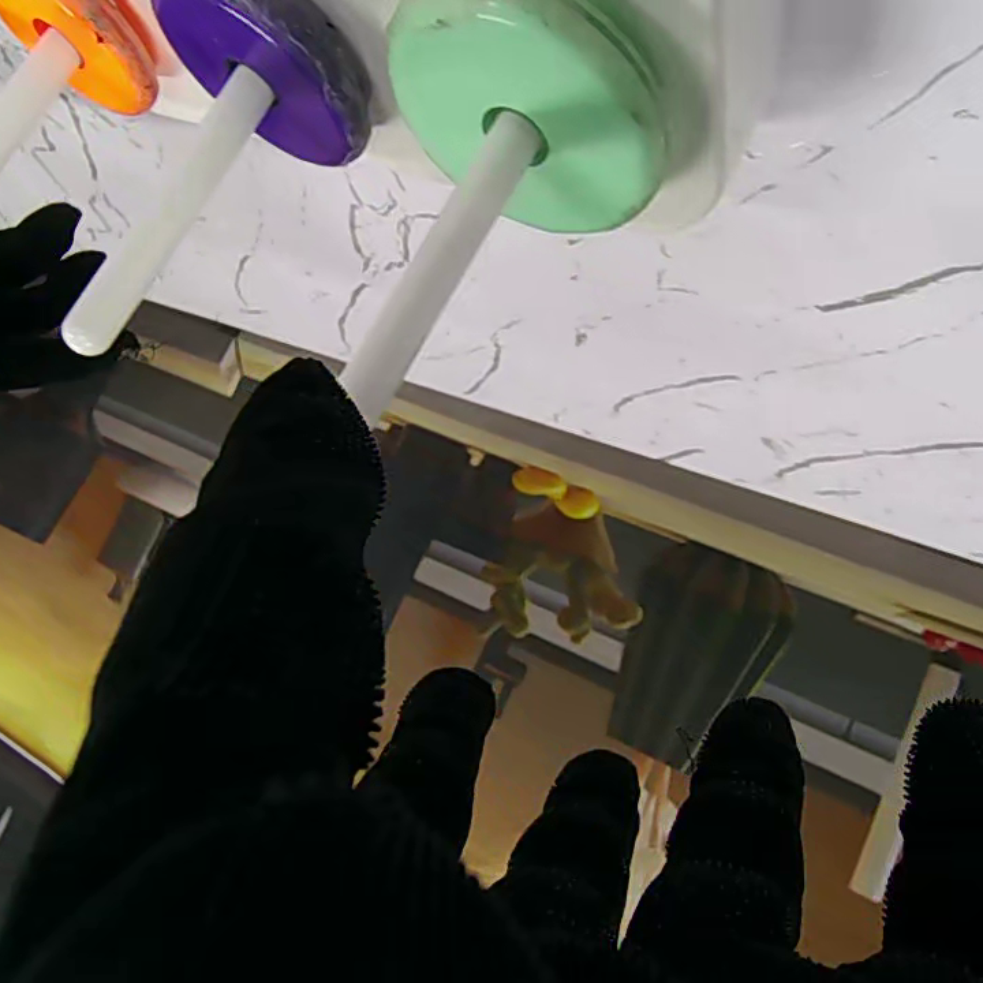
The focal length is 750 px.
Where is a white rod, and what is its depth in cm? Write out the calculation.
Position in the image: (97, 318)
Edges: (76, 350), (260, 77)
Size in the image = sqrt((260 - 76)**2 + (350 - 77)**2) = 329 px
Actual size ~ 7.5 cm
Distance from the camera = focal length * actual size / size in the image = 750 * 7.5 / 329 = 17.1 cm
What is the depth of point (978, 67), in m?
0.142
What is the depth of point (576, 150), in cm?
14.4
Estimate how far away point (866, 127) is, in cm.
16.6
